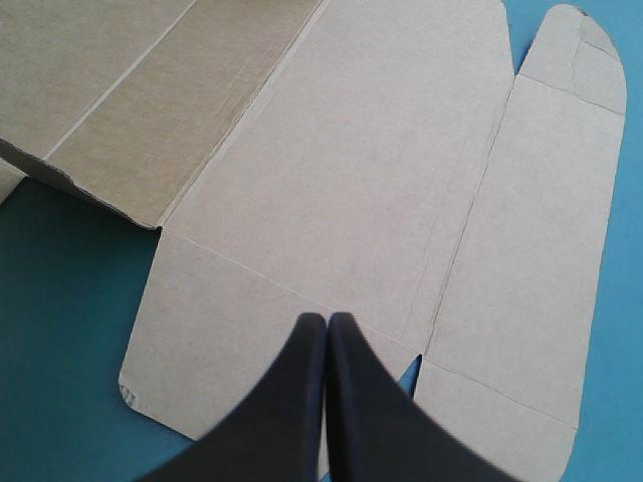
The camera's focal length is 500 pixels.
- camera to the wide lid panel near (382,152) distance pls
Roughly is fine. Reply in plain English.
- Looks like 38cm.
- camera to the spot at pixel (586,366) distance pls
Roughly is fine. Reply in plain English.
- Approximately 32cm.
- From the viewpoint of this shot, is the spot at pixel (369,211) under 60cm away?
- yes
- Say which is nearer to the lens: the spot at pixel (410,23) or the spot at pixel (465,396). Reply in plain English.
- Going with the spot at pixel (465,396).
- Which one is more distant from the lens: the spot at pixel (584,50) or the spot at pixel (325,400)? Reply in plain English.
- The spot at pixel (584,50) is deeper.
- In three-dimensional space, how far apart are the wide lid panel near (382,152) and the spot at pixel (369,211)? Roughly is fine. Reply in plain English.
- Close to 5cm.
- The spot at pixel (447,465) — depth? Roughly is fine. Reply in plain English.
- Roughly 6cm.
